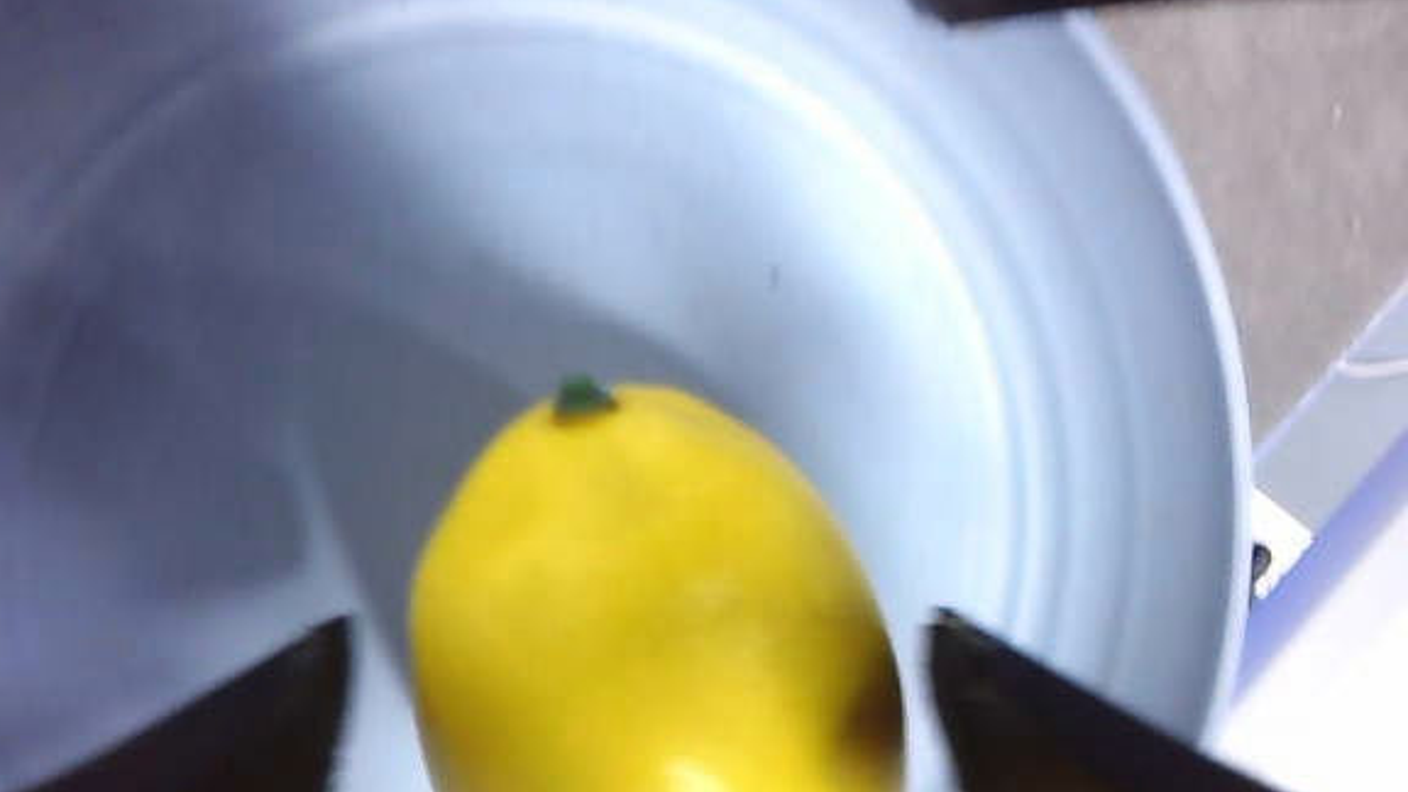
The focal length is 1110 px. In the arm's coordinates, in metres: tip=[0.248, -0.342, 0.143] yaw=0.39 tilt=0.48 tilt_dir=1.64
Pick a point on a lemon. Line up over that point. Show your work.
Lemon: at (666, 693)
Spot straight below the gripper: (643, 648)
Error right in the picture ≈ -0.001 m
Error up in the picture ≈ -0.003 m
Picture right, in the arm's axes = (cos(yaw), sin(yaw)) = (cos(0.39), sin(0.39)) = (0.925, 0.380)
Picture up, in the arm's axes = (-sin(yaw), cos(yaw)) = (-0.380, 0.925)
Move = error right × picture right + error up × picture up = -0.001 × (0.925, 0.380) + (-0.003) × (-0.380, 0.925) = (0.000, -0.003) m
New position = tip + move = (0.248, -0.342) + (0.000, -0.003) = (0.248, -0.345) m
Distance to move = √(0.000² + (-0.003)²) = 0.003 m
Lined up already (within 0.02 m)? 0.003 < 0.02, so yes
